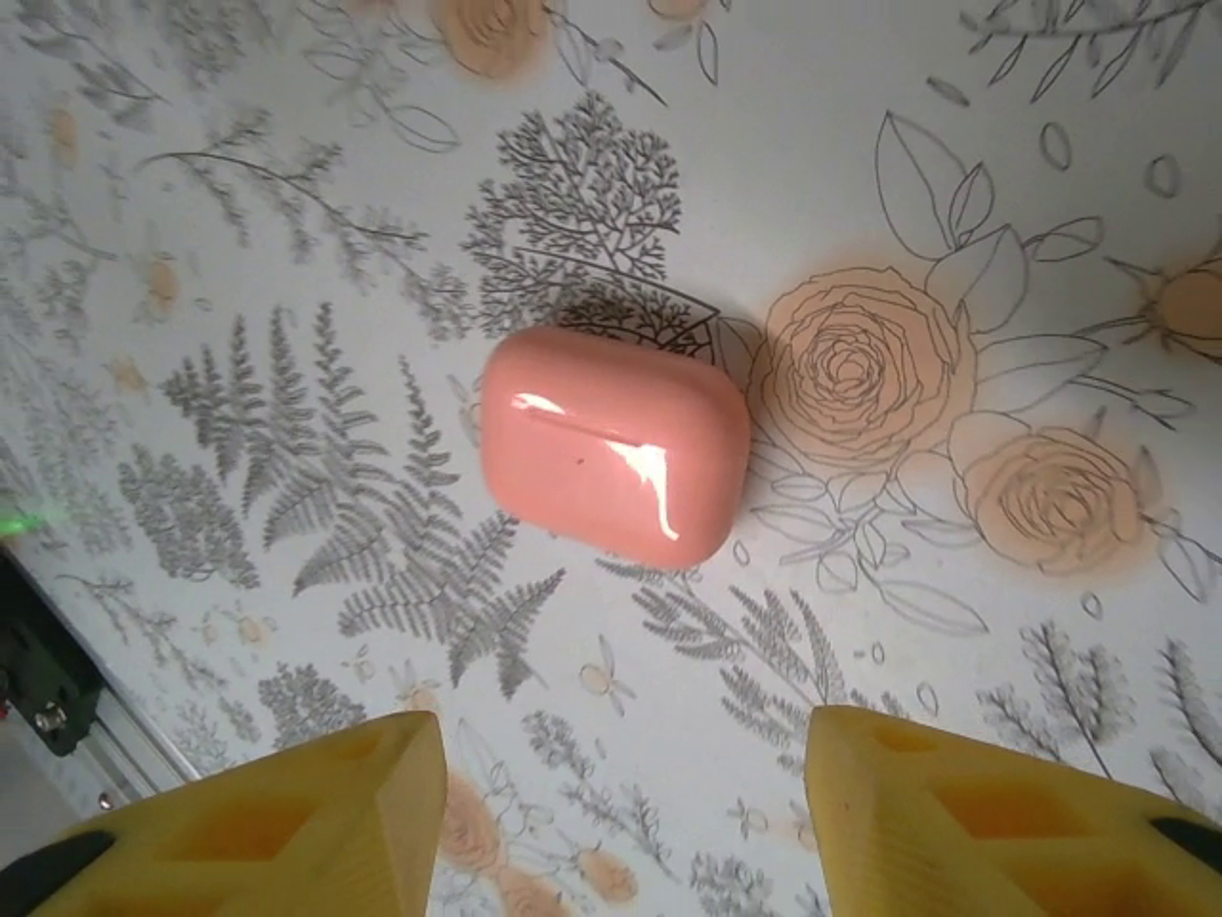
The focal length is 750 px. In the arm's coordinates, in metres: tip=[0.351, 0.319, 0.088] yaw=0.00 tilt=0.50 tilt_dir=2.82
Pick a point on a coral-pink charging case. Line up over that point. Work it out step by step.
Coral-pink charging case: at (611, 446)
Going straight down, the gripper lands at: (785, 536)
Offset right in the image ≈ -0.030 m
Offset up in the image ≈ 0.021 m
Image right, in the arm's axes = (cos(yaw), sin(yaw)) = (cos(0.00), sin(0.00)) = (1.000, 0.000)
Image up, in the arm's axes = (-sin(yaw), cos(yaw)) = (0.000, 1.000)
Move = offset right × image right + offset up × image up = -0.030 × (1.000, 0.000) + 0.021 × (0.000, 1.000) = (-0.030, 0.021) m
Goal = tip + move = (0.351, 0.319) + (-0.030, 0.021) = (0.321, 0.340) m
Distance to move = √((-0.030)² + 0.021²) = 0.037 m
Lined up before moving (within 0.02 m)? 0.037 ≥ 0.02, so no
